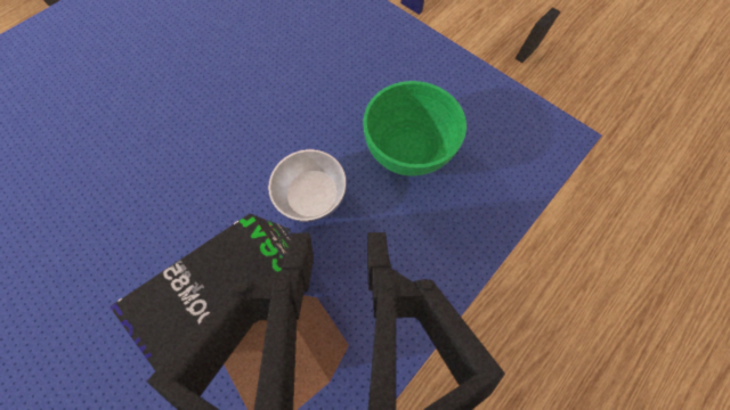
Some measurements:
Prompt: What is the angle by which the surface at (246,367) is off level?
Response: about 0°

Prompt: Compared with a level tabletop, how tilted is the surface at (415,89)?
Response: about 84°

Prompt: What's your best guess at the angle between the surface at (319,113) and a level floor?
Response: about 0°

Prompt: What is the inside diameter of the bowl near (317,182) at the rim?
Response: about 0.09 m

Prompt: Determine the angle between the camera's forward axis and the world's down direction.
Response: about 20°

